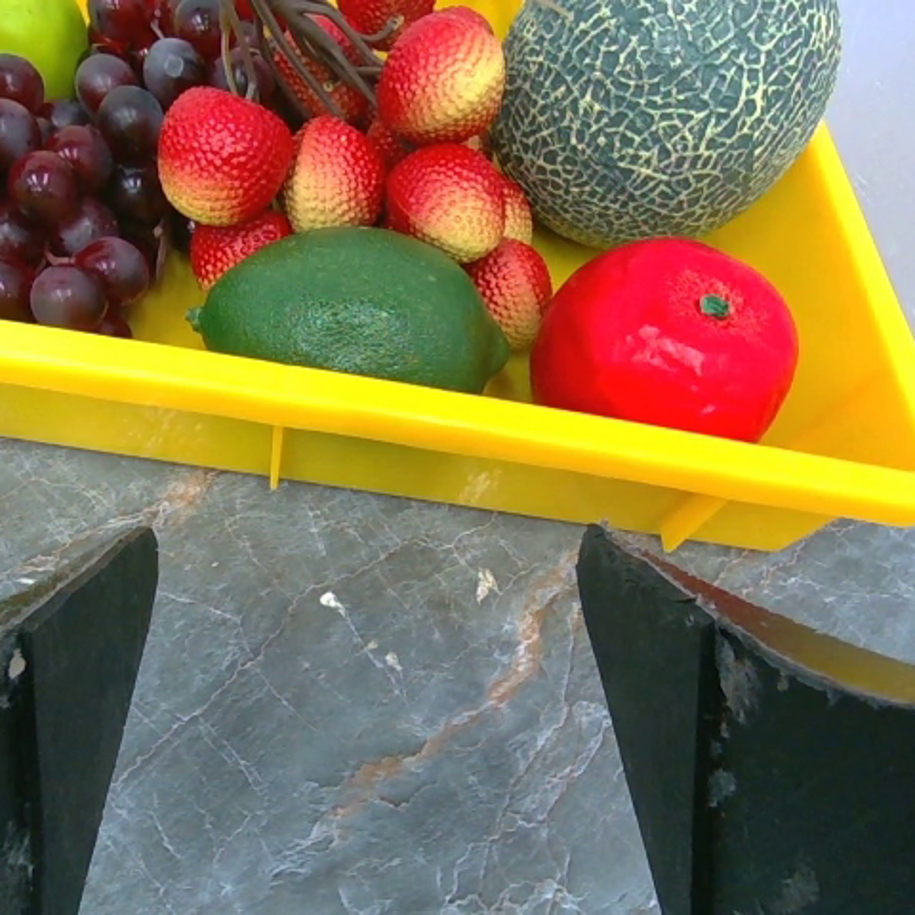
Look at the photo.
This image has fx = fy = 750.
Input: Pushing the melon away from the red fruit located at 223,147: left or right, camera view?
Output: right
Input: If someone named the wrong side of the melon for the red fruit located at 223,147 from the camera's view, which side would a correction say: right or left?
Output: left
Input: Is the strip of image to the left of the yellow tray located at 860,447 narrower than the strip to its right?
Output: no
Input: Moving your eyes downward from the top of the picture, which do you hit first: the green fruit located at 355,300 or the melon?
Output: the melon
